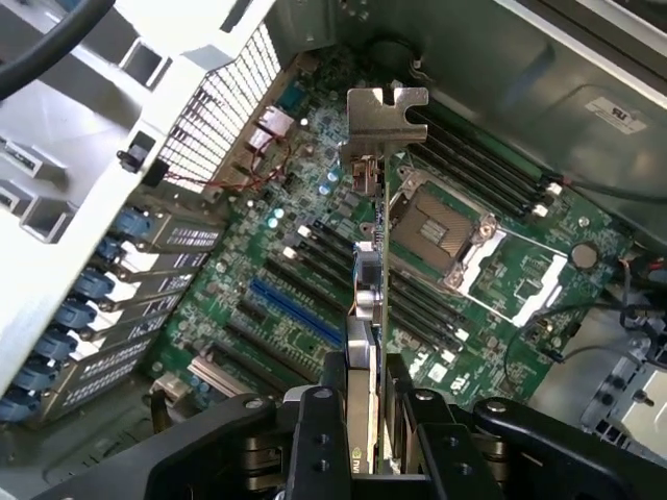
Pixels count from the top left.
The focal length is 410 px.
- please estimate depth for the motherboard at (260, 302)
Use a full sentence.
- The z-distance from the camera to the motherboard at (260, 302) is 340 mm.
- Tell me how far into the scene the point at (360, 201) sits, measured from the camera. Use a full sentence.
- The distance from the camera to the point at (360, 201) is 334 mm.
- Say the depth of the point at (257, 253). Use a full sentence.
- From where the picture was taken, the point at (257, 253) is about 340 mm away.
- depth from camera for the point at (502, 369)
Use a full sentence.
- The depth at the point at (502, 369) is 332 mm.
